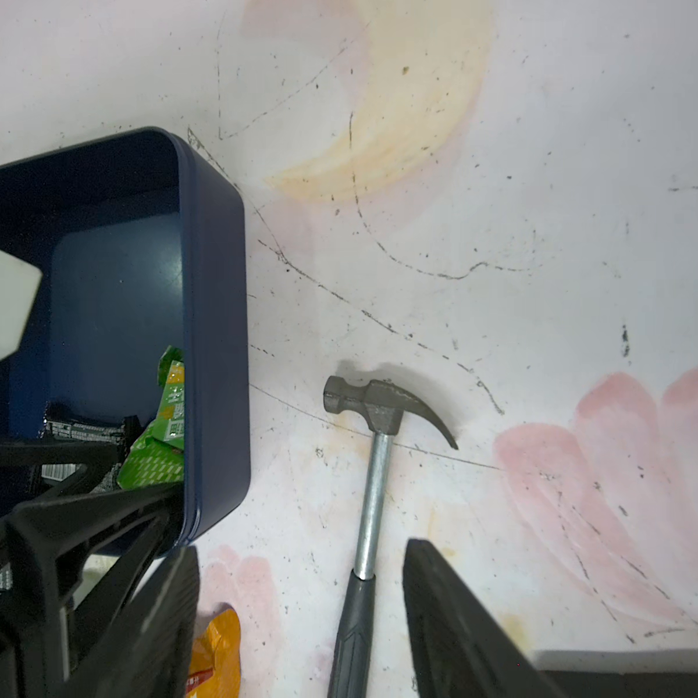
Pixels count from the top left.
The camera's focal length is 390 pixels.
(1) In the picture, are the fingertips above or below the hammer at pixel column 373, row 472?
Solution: below
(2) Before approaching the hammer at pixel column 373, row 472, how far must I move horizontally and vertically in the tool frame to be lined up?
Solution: 3.6 centimeters to the right and 4.9 centimeters down
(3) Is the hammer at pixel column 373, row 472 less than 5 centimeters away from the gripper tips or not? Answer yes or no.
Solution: no
